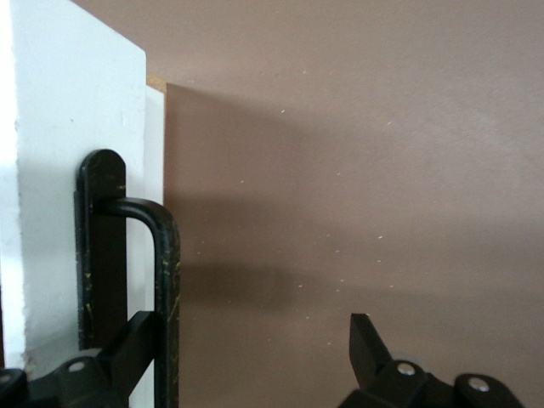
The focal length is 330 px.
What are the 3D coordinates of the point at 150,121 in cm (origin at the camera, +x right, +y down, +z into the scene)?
(-10.0, -6.9, 26.4)

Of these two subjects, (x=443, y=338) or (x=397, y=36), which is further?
(x=443, y=338)

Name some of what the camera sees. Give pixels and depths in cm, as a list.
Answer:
- thin black handle (167, 255): 13.7 cm

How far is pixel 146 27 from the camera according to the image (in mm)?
286

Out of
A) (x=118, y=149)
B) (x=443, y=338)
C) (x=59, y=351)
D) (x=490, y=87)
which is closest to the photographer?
(x=59, y=351)

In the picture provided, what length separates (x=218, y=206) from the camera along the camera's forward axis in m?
0.297

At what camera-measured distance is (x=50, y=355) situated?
0.436 feet

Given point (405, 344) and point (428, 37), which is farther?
point (405, 344)

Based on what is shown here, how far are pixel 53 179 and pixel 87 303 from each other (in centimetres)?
5.5

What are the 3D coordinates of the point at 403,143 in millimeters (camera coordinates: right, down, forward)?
(106, -53, 271)

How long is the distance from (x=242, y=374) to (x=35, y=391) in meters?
0.239

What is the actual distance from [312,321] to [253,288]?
61 mm

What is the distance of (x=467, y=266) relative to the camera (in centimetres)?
27.5

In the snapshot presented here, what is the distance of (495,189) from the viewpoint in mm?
266

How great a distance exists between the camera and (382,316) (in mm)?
289

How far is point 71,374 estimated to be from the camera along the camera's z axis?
101mm

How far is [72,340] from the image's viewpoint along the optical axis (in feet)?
0.468

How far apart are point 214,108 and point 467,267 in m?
0.255
